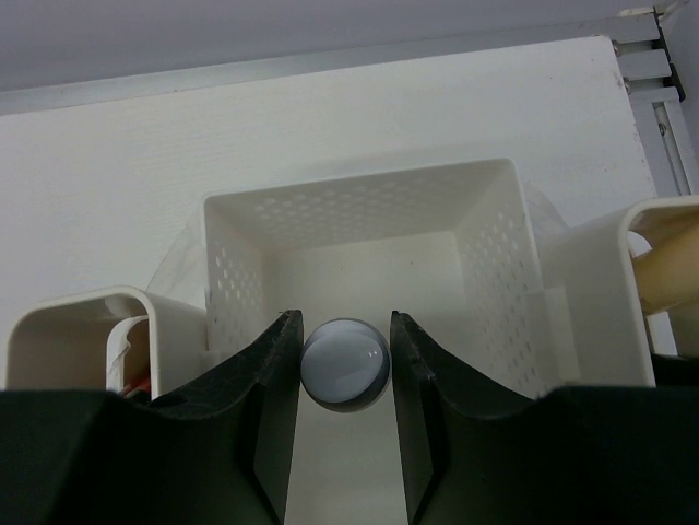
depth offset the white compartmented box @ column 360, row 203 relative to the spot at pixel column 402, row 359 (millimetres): 71
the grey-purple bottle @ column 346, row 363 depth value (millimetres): 122
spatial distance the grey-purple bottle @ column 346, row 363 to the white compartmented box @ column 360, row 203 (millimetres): 82
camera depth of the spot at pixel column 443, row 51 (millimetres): 290
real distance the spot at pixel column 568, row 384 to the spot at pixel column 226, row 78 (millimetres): 269
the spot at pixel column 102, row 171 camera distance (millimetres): 265
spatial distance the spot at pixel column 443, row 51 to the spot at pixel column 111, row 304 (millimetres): 265
